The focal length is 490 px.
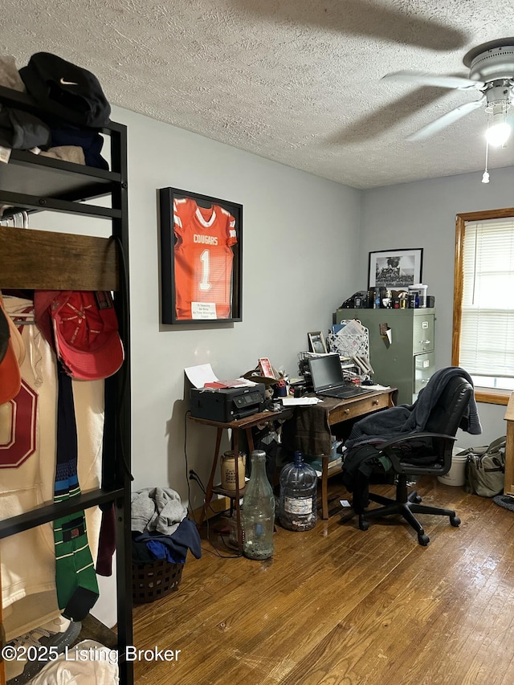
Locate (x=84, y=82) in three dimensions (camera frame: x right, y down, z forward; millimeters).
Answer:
(-395, -597, 1126)

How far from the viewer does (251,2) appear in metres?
1.72

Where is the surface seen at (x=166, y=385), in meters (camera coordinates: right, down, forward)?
(-0.56, 0.26, 3.02)

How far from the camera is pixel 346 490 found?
3.82m

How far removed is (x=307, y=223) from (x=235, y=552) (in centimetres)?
258

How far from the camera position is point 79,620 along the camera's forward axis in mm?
1336

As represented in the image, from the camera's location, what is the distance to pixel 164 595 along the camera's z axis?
244cm

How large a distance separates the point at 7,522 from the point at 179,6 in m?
1.74

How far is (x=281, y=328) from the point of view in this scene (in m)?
3.87

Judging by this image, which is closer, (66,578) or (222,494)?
(66,578)

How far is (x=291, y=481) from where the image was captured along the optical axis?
3234 mm

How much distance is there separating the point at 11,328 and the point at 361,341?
11.4ft

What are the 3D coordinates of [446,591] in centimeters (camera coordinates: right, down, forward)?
(95, 126, 248)

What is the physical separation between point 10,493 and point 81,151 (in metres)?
0.87

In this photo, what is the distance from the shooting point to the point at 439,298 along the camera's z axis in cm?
434

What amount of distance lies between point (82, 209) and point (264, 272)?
2.53m

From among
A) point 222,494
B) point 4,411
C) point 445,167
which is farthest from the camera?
point 445,167

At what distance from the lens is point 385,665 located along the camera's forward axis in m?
1.98

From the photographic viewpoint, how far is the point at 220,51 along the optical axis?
2045 mm

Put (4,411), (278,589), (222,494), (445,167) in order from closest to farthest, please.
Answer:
(4,411)
(278,589)
(222,494)
(445,167)

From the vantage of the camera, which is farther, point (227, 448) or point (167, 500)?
point (227, 448)

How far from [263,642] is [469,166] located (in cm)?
361

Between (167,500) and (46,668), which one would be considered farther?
(167,500)
